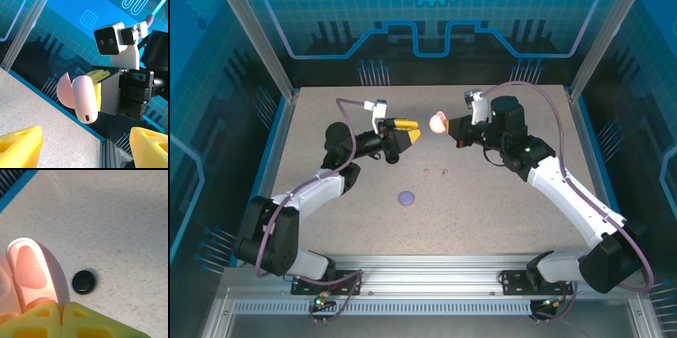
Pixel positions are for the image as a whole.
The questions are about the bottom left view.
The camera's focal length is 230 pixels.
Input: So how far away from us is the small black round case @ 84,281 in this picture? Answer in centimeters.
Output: About 43 cm
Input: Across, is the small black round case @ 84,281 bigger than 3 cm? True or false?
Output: True
